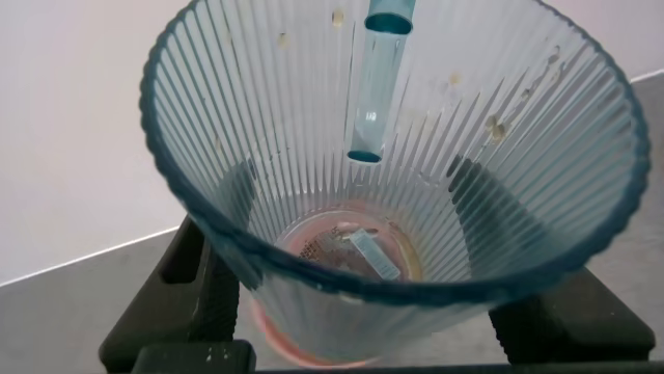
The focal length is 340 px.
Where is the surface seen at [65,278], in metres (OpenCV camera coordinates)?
(-0.371, 0.133, 0.474)

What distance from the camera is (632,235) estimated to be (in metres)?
0.305

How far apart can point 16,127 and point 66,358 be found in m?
0.284

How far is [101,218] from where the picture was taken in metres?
0.419

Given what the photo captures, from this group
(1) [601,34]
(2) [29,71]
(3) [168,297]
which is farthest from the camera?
(1) [601,34]

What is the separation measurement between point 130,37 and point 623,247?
1.504 ft

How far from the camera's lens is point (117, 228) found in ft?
1.444

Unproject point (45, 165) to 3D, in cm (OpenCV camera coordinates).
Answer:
(-28.6, -2.0, 33.8)

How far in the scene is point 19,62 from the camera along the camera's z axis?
261 mm

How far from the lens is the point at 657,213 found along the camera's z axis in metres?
0.310

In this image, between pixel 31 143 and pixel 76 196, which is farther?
pixel 76 196

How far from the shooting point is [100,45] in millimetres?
258

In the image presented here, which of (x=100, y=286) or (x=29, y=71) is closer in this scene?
(x=29, y=71)

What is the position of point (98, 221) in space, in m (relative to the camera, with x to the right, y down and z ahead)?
(-0.289, 0.046, 0.421)

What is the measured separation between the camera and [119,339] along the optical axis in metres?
0.064

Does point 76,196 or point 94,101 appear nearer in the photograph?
point 94,101

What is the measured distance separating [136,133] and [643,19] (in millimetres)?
508

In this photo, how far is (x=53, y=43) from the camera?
25.4 cm

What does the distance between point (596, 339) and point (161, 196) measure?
16.75 inches

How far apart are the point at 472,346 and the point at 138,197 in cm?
39.2

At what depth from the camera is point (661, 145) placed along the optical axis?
13.42 inches

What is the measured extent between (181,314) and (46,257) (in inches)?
21.26

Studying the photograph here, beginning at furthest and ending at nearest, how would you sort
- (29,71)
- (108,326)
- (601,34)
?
1. (108,326)
2. (601,34)
3. (29,71)
